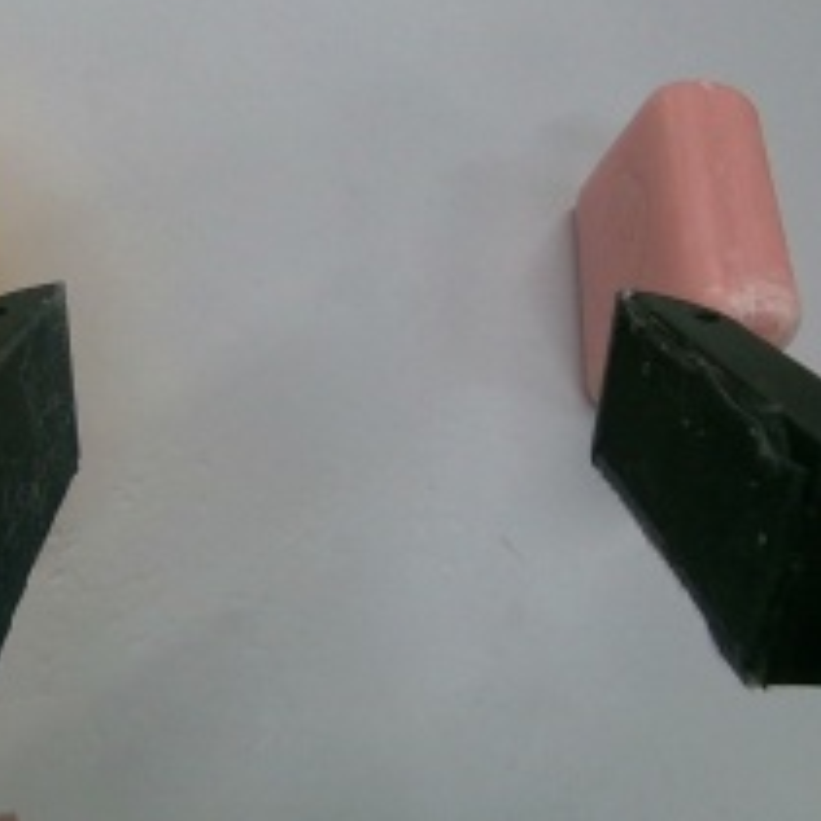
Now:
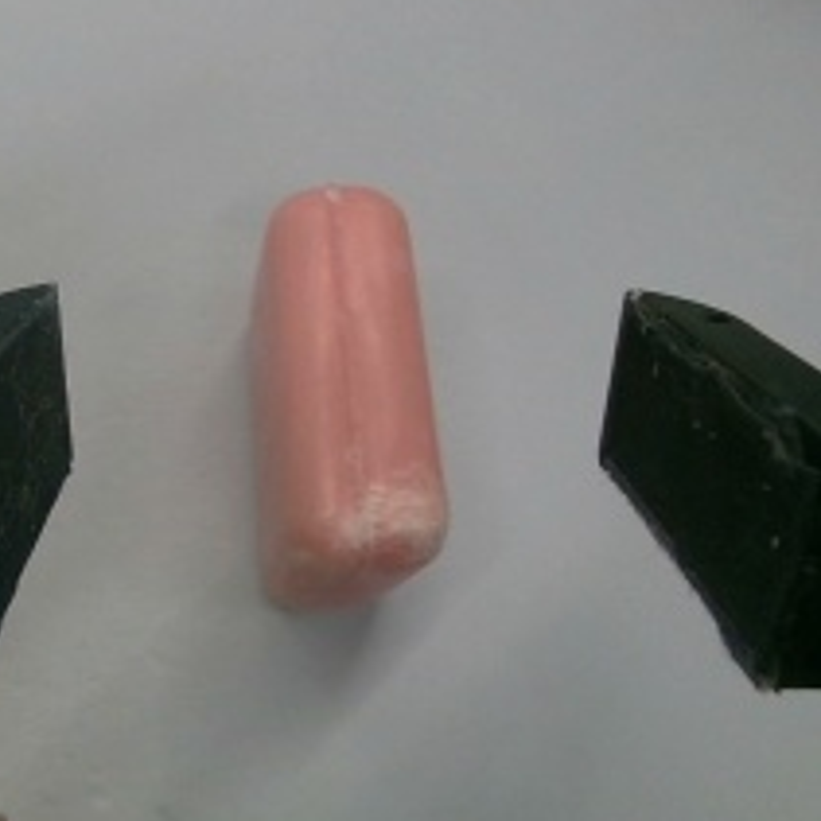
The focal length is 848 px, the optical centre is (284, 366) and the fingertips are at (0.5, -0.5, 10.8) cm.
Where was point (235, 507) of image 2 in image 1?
[557, 335]
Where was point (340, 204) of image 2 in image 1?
[708, 93]
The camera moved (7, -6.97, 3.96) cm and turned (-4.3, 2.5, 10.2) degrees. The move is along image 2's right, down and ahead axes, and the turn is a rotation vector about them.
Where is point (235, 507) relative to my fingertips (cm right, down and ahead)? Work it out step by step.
Same point in image 1: (557, 335)
Lens distortion: small
With the camera's turn undone = (557, 335) rotated by (4.3, -2.5, -10.2) degrees = (503, 228)
Disparity in y = 228 − 507 = -279 px
Pixels from centre = 228 − 366 = -138 px
Depth = (focal length × move down − pixels from centre × move ahead) / disparity = (848 × (-6.97) − (-138) × 3.96) / (-279) = (-5910.56 − (-546.48)) / (-279) = -5364.08 / (-279) = 19.2 cm
Right of the camera = (x − centre x) × depth / focal length = (235 − 284) × 19.2 / 848 = -1.1 cm
Down from the camera = (y − centre y) × depth / focal length = (507 − 366) × 19.2 / 848 = 3.2 cm
Offset = (right, down, depth) − fingertips = (-1.1, 3.2, 19.2) − (0.5, -0.5, 10.8) = (-1.6, 3.7, 8.4) cm
Between the fingers? no
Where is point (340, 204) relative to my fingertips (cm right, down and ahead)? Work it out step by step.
Same point in image 1: (708, 93)
Lens distortion: small
With the camera's turn undone = (708, 93) rotated by (4.3, -2.5, -10.2) degrees = (614, -42)
Disparity in x = 614 − 340 = 274 px
Pixels from centre = 614 − 284 = 330 px
Depth = (focal length × move right − pixels from centre × move ahead) / disparity = (848 × 7 − 330 × 3.96) / 274 = (5936 − 1306.8) / 274 = 4629.2 / 274 = 16.9 cm
Right of the camera = (x − centre x) × depth / focal length = (340 − 284) × 16.9 / 848 = 1.1 cm
Down from the camera = (y − centre y) × depth / focal length = (204 − 366) × 16.9 / 848 = -3.2 cm
Offset = (right, down, depth) − fingertips = (1.1, -3.2, 16.9) − (0.5, -0.5, 10.8) = (0.6, -2.7, 6.1) cm
Between the fingers? no
